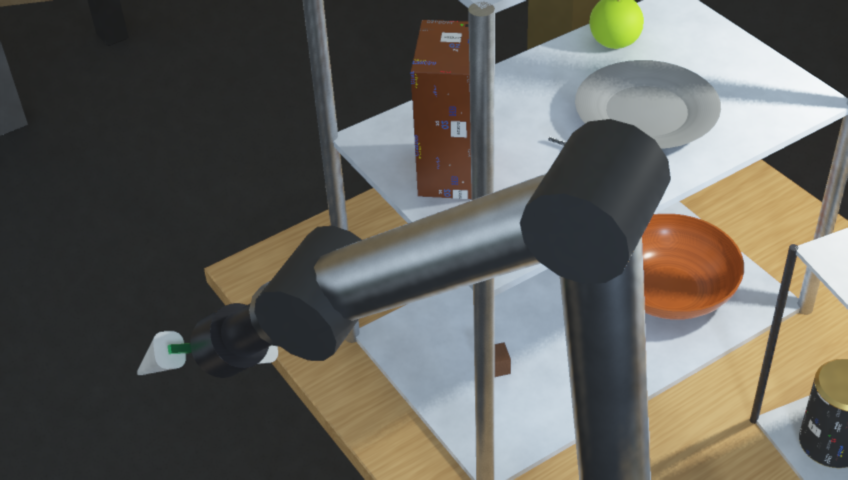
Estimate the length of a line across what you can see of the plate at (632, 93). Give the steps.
Physical size ≈ 15.3 cm
Endpoints: (586, 78), (716, 122)
Size in pixels = √((716 − 586)² + (122 − 78)²) = 137 px
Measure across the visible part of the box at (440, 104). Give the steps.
Physical size ≈ 17.8 cm
Endpoints: (439, 21), (442, 197)
Size in pixels = √((442 − 439)² + (197 − 21)²) = 176 px
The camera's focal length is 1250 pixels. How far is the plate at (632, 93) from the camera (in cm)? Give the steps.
Depth = focal length × physical size ÷ size in pixels = 1250 × 15.3 ÷ 137 = 139.6 cm
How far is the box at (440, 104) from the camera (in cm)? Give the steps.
Depth = focal length × physical size ÷ size in pixels = 1250 × 17.8 ÷ 176 = 126.4 cm
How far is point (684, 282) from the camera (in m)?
1.619
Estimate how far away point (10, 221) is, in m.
3.028
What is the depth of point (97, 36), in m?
3.581
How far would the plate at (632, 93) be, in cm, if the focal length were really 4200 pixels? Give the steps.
Depth = focal length × physical size ÷ size in pixels = 4200 × 15.3 ÷ 137 = 469.1 cm
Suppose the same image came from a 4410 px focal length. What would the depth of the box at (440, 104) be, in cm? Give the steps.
Depth = focal length × physical size ÷ size in pixels = 4410 × 17.8 ÷ 176 = 446.0 cm
